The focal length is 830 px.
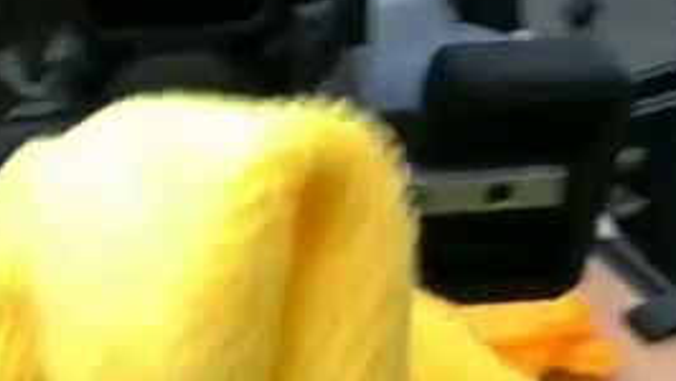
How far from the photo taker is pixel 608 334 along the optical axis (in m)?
0.478

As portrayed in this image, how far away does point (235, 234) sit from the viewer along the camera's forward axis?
0.080 m

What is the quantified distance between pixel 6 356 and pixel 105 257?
1.9 cm

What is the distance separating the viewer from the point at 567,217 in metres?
0.196

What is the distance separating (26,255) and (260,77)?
0.114 m

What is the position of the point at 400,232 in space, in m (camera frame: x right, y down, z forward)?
(0.006, 0.005, 0.089)

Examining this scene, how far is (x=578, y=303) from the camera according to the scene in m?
0.456

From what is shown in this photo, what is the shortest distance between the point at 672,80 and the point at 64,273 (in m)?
0.698

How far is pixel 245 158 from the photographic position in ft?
0.270

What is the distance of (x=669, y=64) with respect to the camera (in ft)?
2.438

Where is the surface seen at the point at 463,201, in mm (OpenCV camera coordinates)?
(27, 3, 193)

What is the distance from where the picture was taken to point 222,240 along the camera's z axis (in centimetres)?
7.9

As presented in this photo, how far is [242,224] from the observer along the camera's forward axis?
0.262 feet

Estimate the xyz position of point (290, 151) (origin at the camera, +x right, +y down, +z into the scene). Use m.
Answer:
(-0.005, -0.004, 0.083)

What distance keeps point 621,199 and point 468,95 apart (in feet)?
1.839

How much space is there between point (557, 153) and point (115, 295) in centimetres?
13.0

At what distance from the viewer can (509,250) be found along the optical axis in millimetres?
200
